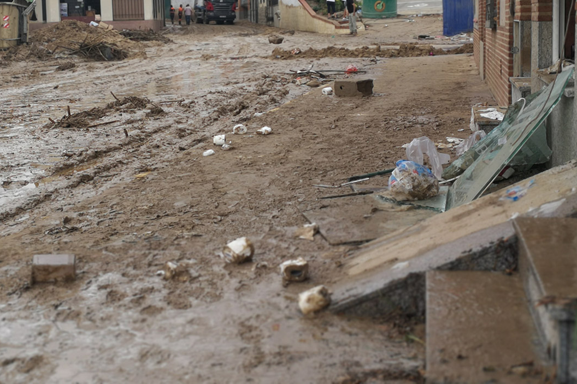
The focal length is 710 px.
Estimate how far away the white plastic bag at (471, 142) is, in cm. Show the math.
Edge pixels: (455, 153), (484, 131)
Actual size ≈ 34.9 cm
Size in the image = √((484 - 455)² + (153 - 131)²) = 36 px
Distance = focal length × actual size / size in the image = 710 × 34.9 / 36 = 688.3 cm
